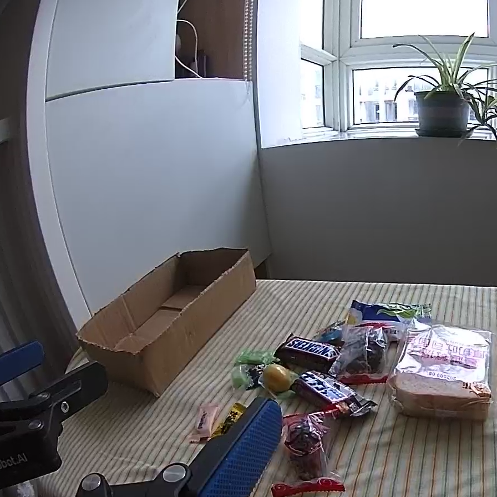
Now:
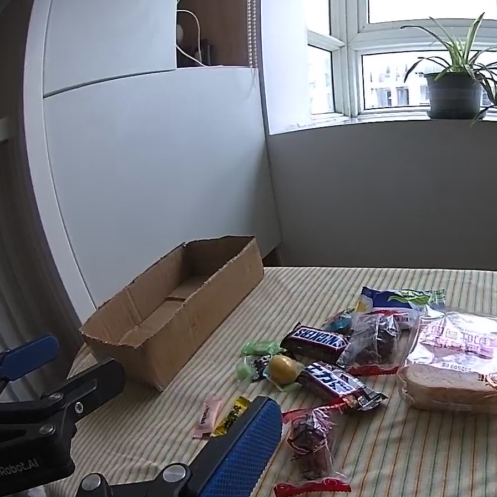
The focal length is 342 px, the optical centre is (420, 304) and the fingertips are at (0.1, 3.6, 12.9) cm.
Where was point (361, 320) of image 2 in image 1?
[352, 332]
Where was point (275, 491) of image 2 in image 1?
[272, 491]
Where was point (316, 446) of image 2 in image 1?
[312, 448]
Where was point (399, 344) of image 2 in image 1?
[388, 355]
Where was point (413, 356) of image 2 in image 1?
[401, 366]
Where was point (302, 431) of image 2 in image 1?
[298, 434]
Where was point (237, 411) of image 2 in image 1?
[233, 417]
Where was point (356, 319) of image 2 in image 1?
[346, 331]
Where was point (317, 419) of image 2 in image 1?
[312, 423]
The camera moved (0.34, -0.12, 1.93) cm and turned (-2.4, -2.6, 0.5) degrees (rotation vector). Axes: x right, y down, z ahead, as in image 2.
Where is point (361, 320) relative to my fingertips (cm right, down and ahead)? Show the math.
Match in image 1: (352, 332)
Lens distortion: small
Corrected for the turn = (352, 332) rotated by (2.4, 2.6, -0.5) degrees = (368, 318)
Parallax in x = 368 - 361 = 7 px, too small to triangulate
Estimated depth ~ 34.0 cm
Right of the camera = (x - centre x) * depth / focal length = (361 - 420) * 34.0 / 342 = -5.9 cm
Down from the camera = (y - centre y) * depth / focal length = (320 - 304) * 34.0 / 342 = 1.6 cm
Offset = (right, down, depth) - fingertips = (-5.9, 1.6, 34.0) - (0.1, 3.6, 12.9) = (-6.0, -2.0, 21.1) cm
Would the fingertips close on that exact spot? no
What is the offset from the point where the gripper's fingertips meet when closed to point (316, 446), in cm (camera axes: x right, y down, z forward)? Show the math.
Match in image 1: (312, 448)
Lens distortion: too large to triangulate
Estimated depth ~ 20.3 cm
Right of the camera ~ -6.8 cm
Down from the camera ~ 9.3 cm
Offset = (right, down, depth) - fingertips = (-6.8, 9.3, 20.3) - (0.1, 3.6, 12.9) = (-6.9, 5.7, 7.4) cm
Would the fingertips close on that exact spot? no
